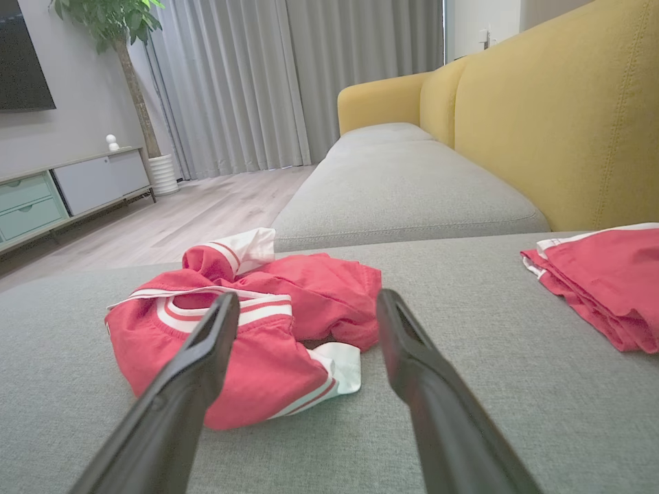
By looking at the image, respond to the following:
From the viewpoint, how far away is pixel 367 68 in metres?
3.452

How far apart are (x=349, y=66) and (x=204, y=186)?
6.123ft

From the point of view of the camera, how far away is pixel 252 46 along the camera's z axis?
11.397 feet

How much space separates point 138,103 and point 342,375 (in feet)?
12.059

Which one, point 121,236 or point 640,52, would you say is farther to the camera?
point 121,236

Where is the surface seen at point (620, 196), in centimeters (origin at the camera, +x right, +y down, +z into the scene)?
(45.3, -7.8, 55.4)

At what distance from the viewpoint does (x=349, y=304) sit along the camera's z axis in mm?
251

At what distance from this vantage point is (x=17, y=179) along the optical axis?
1816 mm

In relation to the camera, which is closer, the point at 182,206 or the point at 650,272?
the point at 650,272

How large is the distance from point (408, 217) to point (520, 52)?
1.751 ft

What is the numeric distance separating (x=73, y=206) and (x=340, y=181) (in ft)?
7.026

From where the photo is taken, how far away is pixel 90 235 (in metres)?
2.284

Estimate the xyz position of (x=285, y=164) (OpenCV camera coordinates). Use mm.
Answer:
(-502, -923, 3848)

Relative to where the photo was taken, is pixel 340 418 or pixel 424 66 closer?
pixel 340 418

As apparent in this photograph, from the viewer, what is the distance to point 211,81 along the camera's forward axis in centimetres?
363.6

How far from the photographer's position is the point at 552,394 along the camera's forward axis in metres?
0.212

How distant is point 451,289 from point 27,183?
8.162 feet

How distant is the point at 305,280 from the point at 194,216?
231.4 cm

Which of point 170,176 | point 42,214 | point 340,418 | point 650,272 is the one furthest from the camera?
point 170,176

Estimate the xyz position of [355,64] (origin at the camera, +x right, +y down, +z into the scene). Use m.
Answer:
(0.249, -1.772, 3.457)

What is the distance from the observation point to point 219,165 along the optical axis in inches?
155.39

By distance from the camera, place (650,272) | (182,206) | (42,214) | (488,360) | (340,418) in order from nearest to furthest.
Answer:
(340,418) → (488,360) → (650,272) → (42,214) → (182,206)

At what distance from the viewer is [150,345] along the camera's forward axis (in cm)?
21.0
